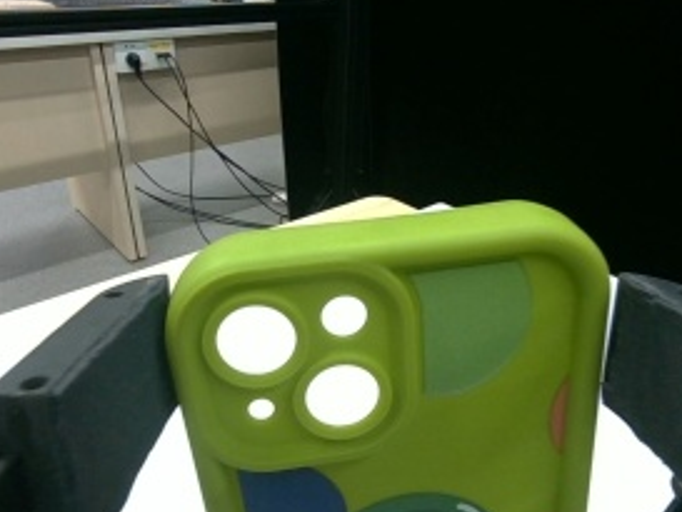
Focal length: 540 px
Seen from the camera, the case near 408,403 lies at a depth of nine centimetres.
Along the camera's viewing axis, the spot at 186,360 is nine centimetres out.
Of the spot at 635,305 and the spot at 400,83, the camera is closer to the spot at 635,305.
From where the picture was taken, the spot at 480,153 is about one hundred twenty-three centimetres away.
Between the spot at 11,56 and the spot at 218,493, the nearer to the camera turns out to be the spot at 218,493.
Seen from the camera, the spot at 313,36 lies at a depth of one hundred thirty-three centimetres.
